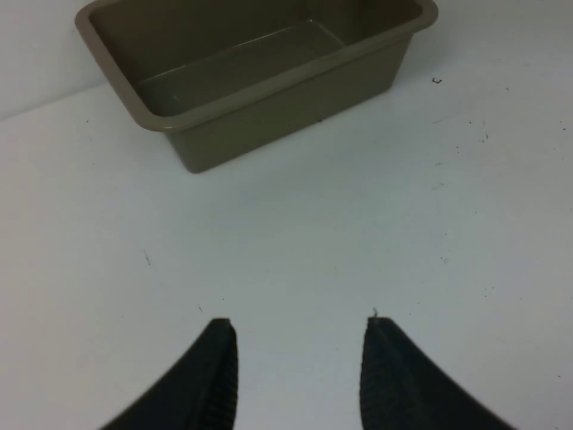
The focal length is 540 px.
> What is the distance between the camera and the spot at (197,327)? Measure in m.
~0.405 metres
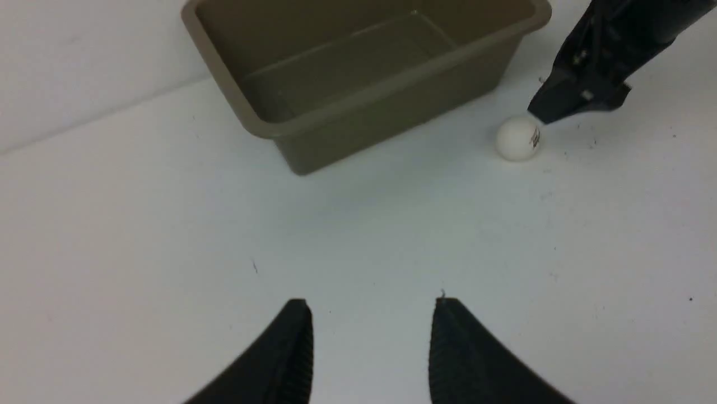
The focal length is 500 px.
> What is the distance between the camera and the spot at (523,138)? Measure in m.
~0.464 metres
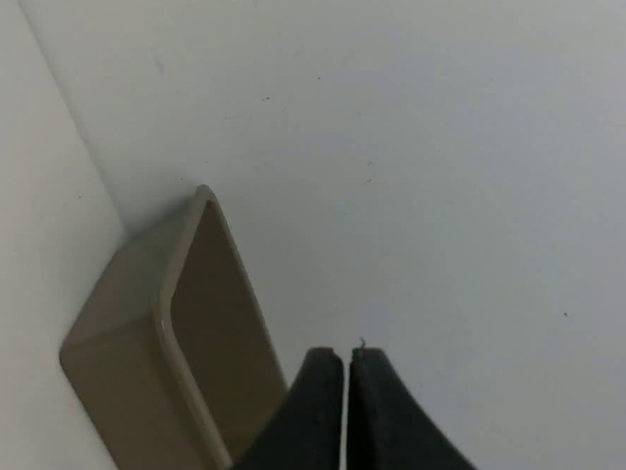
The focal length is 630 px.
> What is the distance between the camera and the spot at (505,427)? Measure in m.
~0.726 metres
